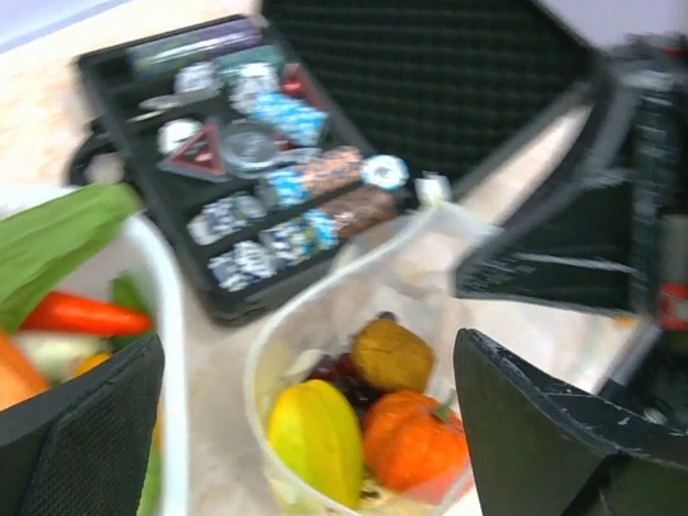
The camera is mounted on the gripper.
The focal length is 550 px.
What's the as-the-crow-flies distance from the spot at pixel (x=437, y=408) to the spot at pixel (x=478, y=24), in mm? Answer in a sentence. The estimated distance from the spot at pixel (x=478, y=24) to the spot at pixel (x=437, y=408) is 371 millimeters.
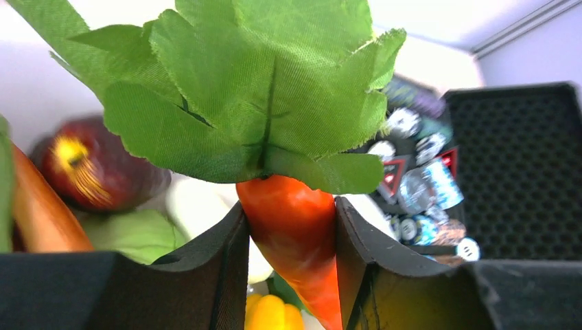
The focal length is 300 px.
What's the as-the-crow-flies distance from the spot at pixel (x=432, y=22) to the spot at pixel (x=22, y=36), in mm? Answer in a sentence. The estimated distance from the spot at pixel (x=22, y=36) to the spot at pixel (x=432, y=22) is 679 millimeters.
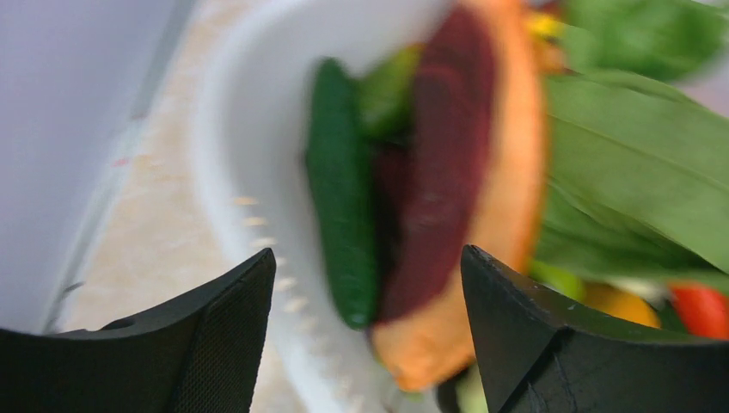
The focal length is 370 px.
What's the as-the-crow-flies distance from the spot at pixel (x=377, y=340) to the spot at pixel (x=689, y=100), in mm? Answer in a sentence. The estimated distance from the spot at pixel (x=689, y=100) to the spot at pixel (x=377, y=340) is 205 millimeters.
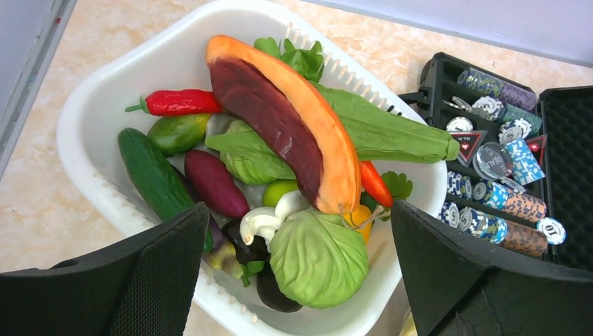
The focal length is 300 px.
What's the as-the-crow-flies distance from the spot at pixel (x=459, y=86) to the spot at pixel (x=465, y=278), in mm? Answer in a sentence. The estimated distance from the spot at pixel (x=465, y=278) to the spot at pixel (x=459, y=86) is 521 millimeters.
